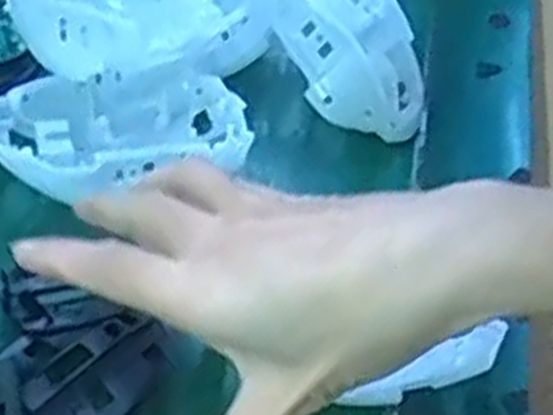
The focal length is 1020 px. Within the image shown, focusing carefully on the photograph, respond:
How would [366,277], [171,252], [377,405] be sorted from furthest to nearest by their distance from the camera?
1. [377,405]
2. [171,252]
3. [366,277]

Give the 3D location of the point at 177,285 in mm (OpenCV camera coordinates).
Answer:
(-31, 24, 318)

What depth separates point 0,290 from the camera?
0.40m

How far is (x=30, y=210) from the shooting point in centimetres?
43.8

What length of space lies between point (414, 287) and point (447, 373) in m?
0.11

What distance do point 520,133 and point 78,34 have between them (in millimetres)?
209

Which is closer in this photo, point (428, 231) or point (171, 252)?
point (428, 231)

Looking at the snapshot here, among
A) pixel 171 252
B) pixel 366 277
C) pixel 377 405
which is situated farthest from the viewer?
pixel 377 405

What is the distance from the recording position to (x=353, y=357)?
299 millimetres

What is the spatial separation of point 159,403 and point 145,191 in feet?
0.27

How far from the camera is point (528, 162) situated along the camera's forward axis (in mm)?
477

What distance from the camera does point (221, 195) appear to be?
0.35 meters

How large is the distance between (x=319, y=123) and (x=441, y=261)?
0.686ft

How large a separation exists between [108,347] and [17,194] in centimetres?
9.8

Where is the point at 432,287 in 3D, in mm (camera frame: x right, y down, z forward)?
(44, 22, 287)

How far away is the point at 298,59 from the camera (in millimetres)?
481

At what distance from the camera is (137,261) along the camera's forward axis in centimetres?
33.3

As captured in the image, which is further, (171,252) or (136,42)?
(136,42)

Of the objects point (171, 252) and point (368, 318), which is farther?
point (171, 252)

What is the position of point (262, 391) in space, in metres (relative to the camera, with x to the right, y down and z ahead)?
(-0.004, 0.057, 0.318)

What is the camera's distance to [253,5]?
0.49m

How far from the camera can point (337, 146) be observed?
1.601ft

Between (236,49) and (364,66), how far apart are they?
2.79 inches
